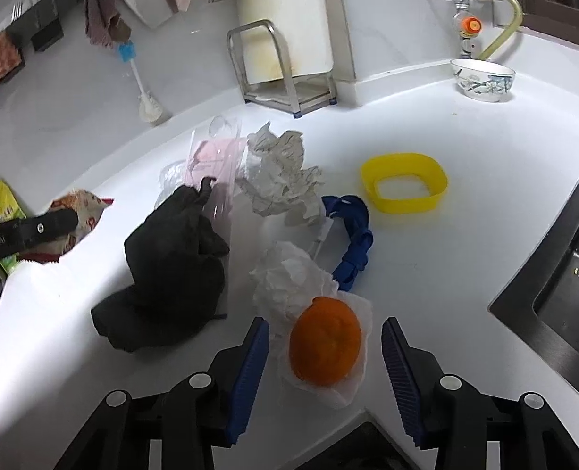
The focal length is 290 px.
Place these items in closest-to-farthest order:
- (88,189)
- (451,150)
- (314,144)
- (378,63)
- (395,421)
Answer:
(395,421), (451,150), (314,144), (378,63), (88,189)

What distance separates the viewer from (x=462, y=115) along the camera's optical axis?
1.099 feet

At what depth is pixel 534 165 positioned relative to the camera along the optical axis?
0.745 feet

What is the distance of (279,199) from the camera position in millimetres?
211

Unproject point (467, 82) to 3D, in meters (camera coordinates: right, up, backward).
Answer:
(0.275, 0.256, -0.355)

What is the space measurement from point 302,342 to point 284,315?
0.112 feet

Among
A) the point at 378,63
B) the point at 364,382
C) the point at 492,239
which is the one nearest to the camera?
the point at 364,382

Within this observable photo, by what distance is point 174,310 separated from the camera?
0.602ft

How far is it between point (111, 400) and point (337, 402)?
0.363ft

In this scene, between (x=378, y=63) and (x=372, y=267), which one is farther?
(x=378, y=63)

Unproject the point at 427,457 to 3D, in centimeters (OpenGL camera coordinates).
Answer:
(6.4, -10.7, -9.8)

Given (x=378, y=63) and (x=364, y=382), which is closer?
(x=364, y=382)

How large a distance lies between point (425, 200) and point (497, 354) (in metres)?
0.130

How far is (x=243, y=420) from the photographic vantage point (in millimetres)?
73

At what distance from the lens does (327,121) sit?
1.290ft

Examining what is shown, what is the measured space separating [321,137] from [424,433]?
34.9 centimetres

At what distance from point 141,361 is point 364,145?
1.009ft

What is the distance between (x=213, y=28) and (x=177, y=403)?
24.45 inches

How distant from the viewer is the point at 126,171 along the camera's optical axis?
490 millimetres

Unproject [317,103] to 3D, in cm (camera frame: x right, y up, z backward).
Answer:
(4.0, 21.2, -43.2)

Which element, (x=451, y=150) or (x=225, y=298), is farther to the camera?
(x=451, y=150)

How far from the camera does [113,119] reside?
46.5 cm

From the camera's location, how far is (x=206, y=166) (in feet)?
0.835
